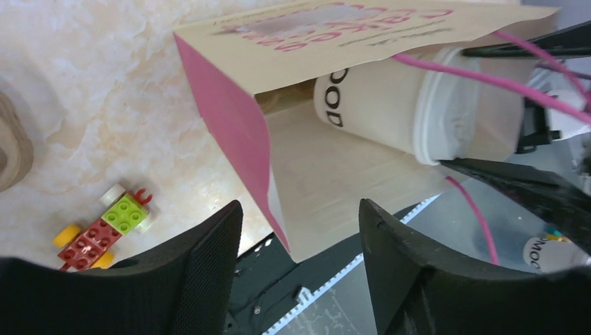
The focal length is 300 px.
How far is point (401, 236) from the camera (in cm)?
9.5
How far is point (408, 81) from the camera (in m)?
0.203
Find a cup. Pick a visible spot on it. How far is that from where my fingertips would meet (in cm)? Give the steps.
Where the fingertips would meet: pixel (300, 206), depth ≈ 14.9 cm
Cup: pixel (405, 106), depth ≈ 20.5 cm
Forward = object depth − fingertip depth = 20.5 − 14.9 = 5.6 cm
Right of the fingertips ≈ 7.2 cm
Down from the fingertips ≈ -6.1 cm
Total distance = √(forward² + right² + down²) = √(5.6² + 7.2² + (-6.1)²) = 11.0 cm
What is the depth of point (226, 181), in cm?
40.8
